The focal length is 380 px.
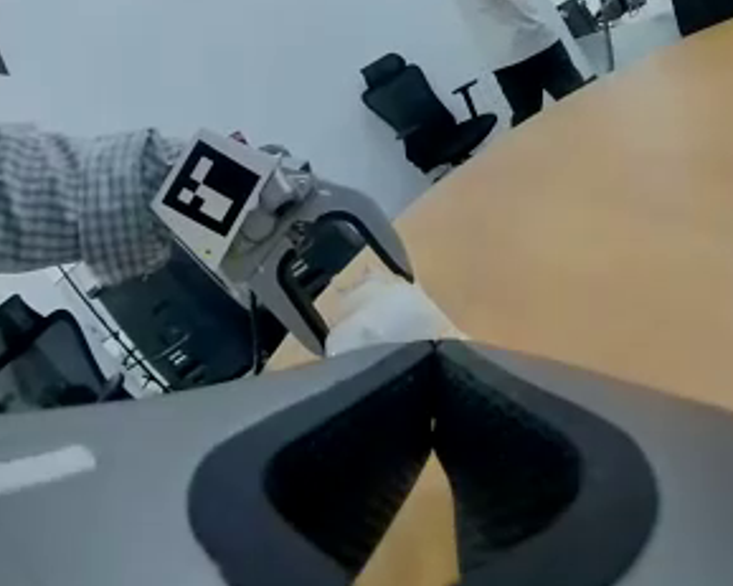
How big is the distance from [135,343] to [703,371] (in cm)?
235.5

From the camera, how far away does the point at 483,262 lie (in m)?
0.357

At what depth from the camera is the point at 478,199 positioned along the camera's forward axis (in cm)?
48.9

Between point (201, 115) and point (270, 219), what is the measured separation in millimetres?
2321

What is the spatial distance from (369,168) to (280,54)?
35.88 inches

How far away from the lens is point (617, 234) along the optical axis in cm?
24.4

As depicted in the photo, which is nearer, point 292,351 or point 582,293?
point 582,293

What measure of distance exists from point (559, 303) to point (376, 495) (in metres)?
0.197

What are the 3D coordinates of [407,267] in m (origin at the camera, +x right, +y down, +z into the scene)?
(0.033, -0.020, 0.323)

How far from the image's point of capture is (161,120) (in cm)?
215.2

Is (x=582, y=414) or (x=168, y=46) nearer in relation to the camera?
(x=582, y=414)

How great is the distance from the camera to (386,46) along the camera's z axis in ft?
6.783

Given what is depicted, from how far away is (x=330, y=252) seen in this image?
201.4 centimetres

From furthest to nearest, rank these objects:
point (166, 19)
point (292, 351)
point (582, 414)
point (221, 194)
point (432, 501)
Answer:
point (166, 19), point (292, 351), point (221, 194), point (432, 501), point (582, 414)

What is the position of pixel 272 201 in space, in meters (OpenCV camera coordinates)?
(-0.069, -0.063, 0.276)

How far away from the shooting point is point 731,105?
0.717ft

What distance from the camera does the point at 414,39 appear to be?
6.759 feet

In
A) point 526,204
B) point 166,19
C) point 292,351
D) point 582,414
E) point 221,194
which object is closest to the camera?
point 582,414

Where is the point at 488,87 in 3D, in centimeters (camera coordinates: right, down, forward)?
(79.1, -133.8, 219.0)

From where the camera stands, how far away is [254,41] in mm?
2010

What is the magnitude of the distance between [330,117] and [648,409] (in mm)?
2410

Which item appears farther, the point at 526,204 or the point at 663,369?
the point at 526,204

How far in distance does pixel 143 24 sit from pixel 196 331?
1879 millimetres
